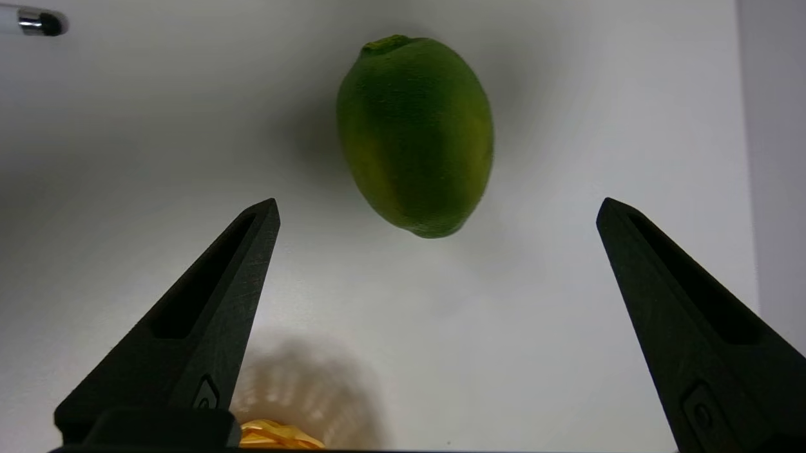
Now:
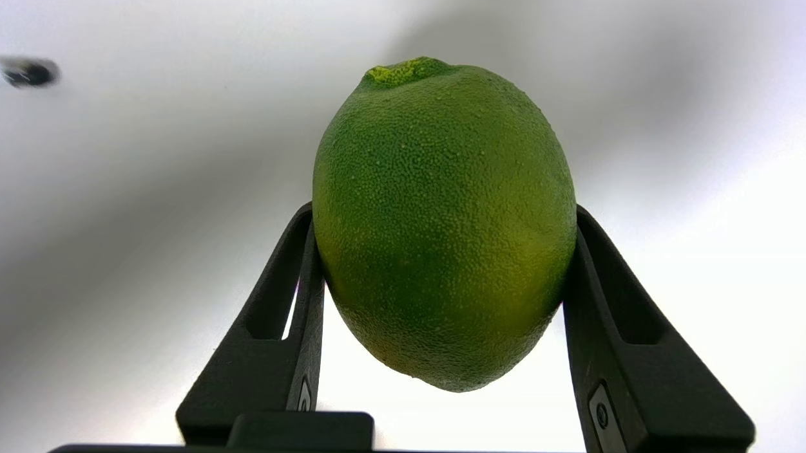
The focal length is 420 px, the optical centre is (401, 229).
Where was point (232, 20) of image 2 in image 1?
out of view
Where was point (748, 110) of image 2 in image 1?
[619, 99]
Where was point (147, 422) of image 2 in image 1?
hidden
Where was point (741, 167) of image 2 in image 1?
[616, 141]
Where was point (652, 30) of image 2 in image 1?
[556, 34]
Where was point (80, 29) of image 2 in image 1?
out of view
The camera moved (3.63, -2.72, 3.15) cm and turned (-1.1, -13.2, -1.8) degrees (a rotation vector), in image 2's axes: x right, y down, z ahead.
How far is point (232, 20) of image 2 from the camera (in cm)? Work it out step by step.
Same point in image 1: out of view, so can't triangulate
Depth by eye ≈ 16.3 cm
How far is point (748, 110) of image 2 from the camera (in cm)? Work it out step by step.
Same point in image 1: (619, 99)
Lens distortion: small
Corrected for the turn = (619, 99) rotated by (1.1, 13.2, 1.8) degrees = (769, 77)
Parallax in y = 77 - 110 = -33 px
Pixels from centre = 77 - 229 = -152 px
Depth = (focal length * move down - pixels from centre * move ahead) / parallax = (420 * (-2.72) - (-152) * 3.15) / (-33) = (-1142.4 - (-478.8)) / (-33) = -663.6 / (-33) = 20.1 cm
